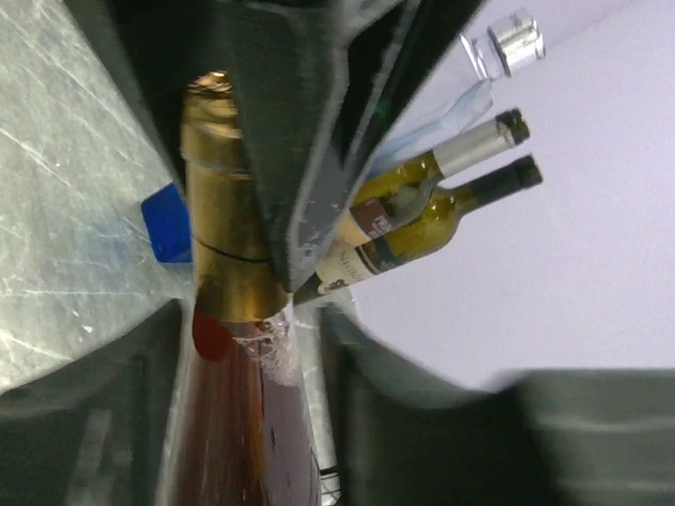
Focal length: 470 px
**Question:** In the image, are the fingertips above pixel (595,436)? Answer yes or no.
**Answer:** yes

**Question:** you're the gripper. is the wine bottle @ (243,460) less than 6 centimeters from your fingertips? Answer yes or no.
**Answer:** yes

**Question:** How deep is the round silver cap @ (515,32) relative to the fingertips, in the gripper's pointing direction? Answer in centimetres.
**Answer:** 19.2 centimeters

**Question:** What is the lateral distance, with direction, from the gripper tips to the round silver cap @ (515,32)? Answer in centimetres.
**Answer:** right: 14.9 centimeters

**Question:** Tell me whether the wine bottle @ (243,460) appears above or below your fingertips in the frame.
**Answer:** below

